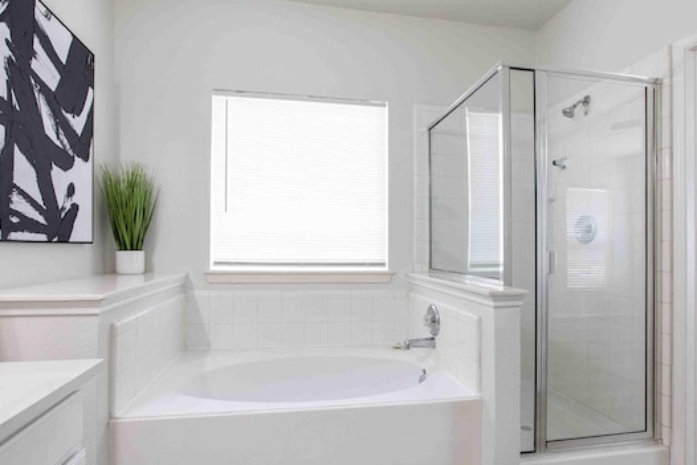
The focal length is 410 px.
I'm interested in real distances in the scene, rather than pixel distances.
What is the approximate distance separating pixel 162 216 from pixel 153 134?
497mm

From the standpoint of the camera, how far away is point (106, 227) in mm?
2430

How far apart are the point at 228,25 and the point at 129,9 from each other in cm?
57

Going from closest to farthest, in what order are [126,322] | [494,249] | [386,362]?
[126,322] < [494,249] < [386,362]

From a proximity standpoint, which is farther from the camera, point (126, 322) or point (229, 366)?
point (229, 366)

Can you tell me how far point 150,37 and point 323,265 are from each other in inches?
68.2

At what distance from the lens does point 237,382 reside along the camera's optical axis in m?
2.27

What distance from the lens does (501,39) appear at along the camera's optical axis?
2.94 meters

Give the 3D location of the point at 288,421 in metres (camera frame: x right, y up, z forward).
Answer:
(-0.24, -0.75, 1.60)

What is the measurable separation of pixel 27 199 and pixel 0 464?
50.7 inches

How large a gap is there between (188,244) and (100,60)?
111 centimetres

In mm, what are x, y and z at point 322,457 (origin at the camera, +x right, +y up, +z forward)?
(-102, -899, 1615)

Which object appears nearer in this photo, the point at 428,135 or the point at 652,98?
the point at 652,98

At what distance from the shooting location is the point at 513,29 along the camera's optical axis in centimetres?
296

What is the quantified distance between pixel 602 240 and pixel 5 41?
2717mm

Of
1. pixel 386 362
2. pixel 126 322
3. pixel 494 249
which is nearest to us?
pixel 126 322

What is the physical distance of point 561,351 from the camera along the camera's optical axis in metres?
2.03

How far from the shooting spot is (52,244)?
1.84m

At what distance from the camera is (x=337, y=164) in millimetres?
2717

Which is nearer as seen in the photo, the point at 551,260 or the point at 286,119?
the point at 551,260

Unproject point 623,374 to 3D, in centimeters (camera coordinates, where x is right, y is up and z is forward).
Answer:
(143, -74, 208)

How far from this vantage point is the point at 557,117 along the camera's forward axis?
2.01 meters

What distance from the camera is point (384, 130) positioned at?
277cm
